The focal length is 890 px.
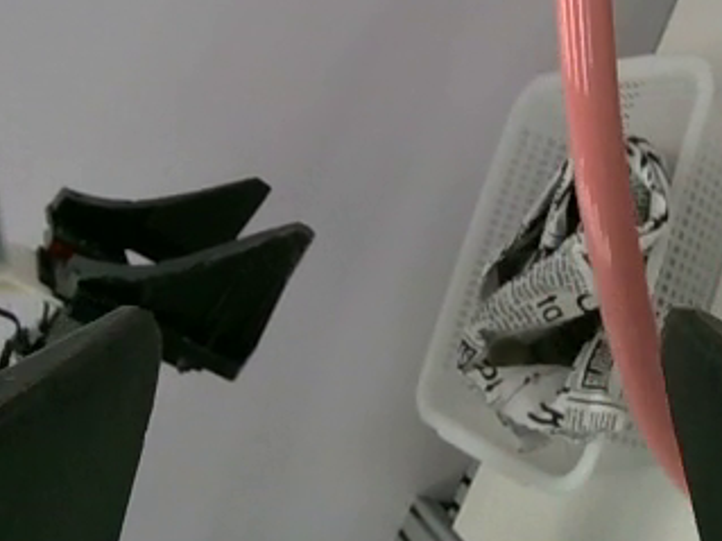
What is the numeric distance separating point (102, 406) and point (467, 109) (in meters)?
0.805

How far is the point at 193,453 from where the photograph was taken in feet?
2.931

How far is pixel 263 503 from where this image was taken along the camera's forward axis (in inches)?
36.75

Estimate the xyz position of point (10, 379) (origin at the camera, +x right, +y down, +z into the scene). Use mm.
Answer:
(-41, 13, 110)

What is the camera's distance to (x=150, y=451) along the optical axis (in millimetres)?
877

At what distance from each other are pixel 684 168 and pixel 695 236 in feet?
0.195

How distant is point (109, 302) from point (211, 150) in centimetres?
39.7

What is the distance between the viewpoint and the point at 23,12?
2.424 feet

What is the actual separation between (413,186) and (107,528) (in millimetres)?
782

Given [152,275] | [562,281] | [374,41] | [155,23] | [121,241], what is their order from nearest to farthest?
1. [152,275]
2. [121,241]
3. [562,281]
4. [155,23]
5. [374,41]

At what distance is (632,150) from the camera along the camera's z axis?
60.0cm

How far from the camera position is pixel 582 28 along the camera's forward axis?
14.3 centimetres

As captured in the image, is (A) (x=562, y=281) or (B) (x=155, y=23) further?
(B) (x=155, y=23)

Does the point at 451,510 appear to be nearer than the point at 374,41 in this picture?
No

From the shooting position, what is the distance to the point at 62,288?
45.6 cm

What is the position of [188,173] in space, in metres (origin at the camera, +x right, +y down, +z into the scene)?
(-0.155, -0.090, 0.819)

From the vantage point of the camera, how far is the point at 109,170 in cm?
79.6

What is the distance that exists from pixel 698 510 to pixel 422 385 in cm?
71.3

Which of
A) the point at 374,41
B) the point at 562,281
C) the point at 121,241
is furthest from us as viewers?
the point at 374,41

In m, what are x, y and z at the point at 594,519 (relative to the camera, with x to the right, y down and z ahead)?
(0.195, 0.207, 0.742)

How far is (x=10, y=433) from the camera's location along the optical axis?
0.099 meters

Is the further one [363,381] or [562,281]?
[363,381]

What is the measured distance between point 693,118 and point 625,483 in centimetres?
29.9
